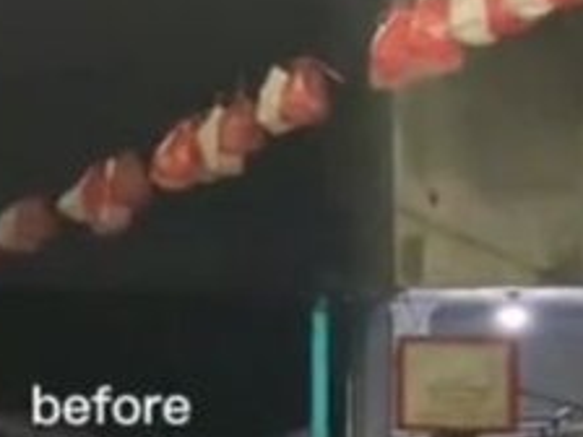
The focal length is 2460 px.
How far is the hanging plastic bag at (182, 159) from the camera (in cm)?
1171.9
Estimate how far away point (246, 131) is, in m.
11.047
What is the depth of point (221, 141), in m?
11.285
